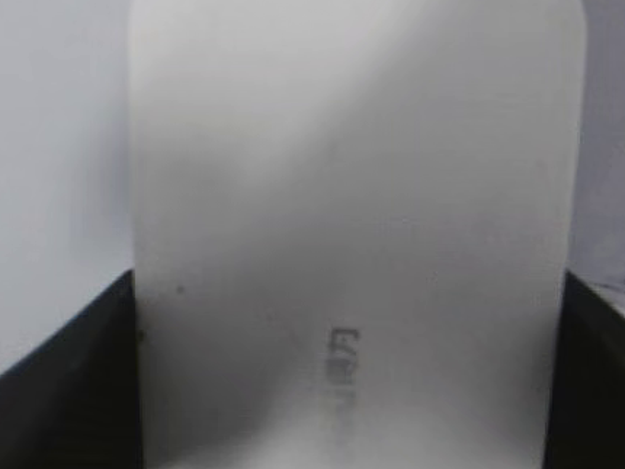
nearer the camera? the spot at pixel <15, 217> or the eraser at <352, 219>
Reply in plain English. Checking the spot at pixel <15, 217> against the eraser at <352, 219>, the one with less depth is the eraser at <352, 219>.
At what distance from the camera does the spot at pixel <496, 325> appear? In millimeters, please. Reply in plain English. The estimated depth of the spot at pixel <496, 325> from the camera is 98 millimeters.
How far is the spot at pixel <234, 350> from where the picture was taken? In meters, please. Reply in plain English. Relative to the camera, the spot at pixel <234, 350> sits at a depth of 0.101 meters.
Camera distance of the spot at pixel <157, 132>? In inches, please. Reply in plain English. Relative to the camera, the spot at pixel <157, 132> sits at a depth of 3.7 inches.
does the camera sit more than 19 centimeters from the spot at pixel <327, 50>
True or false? false
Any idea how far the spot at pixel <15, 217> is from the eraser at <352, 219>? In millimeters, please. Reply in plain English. The eraser at <352, 219> lies at a distance from the spot at pixel <15, 217> of about 89 millimeters.
